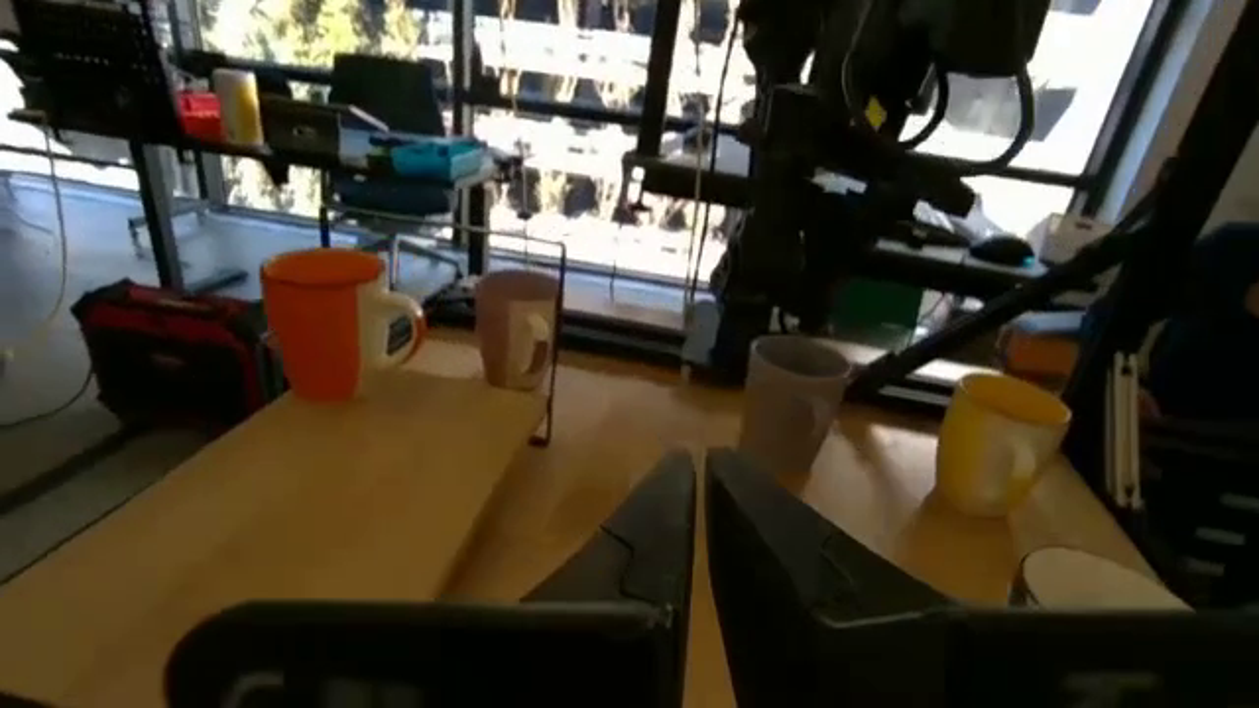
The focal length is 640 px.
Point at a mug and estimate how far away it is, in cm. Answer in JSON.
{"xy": [329, 303], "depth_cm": 44.9}
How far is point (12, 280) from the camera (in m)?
2.594
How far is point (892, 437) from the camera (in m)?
0.649
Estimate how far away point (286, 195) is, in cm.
333.8
